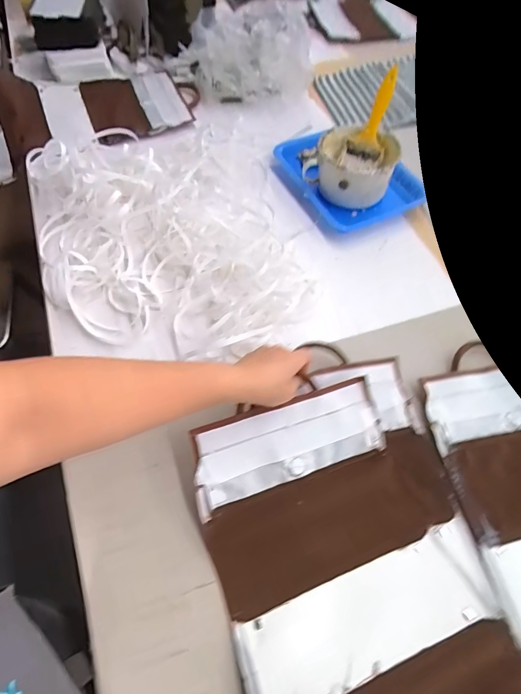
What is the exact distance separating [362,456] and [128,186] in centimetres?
61.1

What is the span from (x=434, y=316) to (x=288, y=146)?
45.7 cm

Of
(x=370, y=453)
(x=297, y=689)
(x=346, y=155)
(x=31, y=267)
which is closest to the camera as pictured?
(x=297, y=689)

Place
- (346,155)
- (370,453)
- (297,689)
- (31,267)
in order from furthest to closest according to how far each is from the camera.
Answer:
(31,267) > (346,155) > (370,453) > (297,689)

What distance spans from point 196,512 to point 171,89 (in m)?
0.919

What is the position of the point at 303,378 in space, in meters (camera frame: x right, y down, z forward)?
(0.053, 0.039, 0.467)

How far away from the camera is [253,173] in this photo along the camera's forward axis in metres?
0.774

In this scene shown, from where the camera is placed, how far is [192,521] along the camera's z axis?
44.7cm

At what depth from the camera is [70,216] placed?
2.346 feet

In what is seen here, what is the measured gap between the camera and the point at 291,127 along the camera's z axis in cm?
84.1

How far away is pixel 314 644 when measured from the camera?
1.265 ft

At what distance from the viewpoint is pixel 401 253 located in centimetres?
69.3

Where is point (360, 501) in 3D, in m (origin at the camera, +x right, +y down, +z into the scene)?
(0.119, 0.183, 0.452)

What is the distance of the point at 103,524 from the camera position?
0.446 m

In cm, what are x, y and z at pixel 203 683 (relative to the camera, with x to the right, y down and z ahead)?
(-5.7, 33.6, 38.1)

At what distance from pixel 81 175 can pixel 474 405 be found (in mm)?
745

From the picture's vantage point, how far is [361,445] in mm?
492

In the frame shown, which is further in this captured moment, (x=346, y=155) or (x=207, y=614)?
(x=346, y=155)

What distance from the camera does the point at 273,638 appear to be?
394 millimetres

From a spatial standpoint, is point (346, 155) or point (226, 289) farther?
point (346, 155)

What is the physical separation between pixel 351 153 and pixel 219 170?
0.252m

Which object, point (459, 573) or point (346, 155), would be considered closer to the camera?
point (459, 573)

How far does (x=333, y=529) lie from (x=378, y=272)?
17.38 inches
